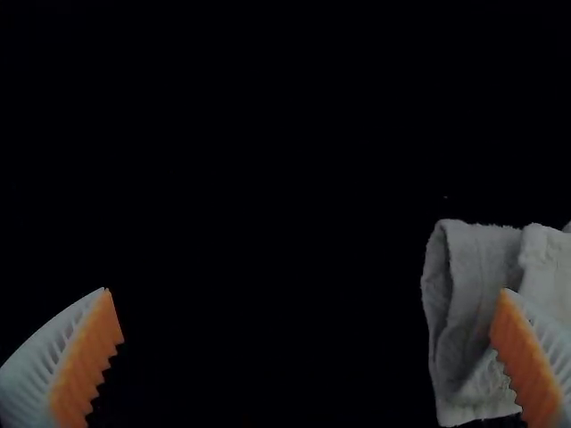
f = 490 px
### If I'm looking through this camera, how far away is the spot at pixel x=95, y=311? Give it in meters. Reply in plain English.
Estimated at 0.109 meters.

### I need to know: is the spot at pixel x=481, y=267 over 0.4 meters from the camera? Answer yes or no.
No.

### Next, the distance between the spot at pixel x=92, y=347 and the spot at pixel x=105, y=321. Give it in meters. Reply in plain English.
roughly 0.010 meters

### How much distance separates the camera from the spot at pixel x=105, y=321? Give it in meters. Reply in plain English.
About 0.113 meters.

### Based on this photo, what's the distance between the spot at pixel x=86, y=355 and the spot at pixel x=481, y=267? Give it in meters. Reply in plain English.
0.146 meters

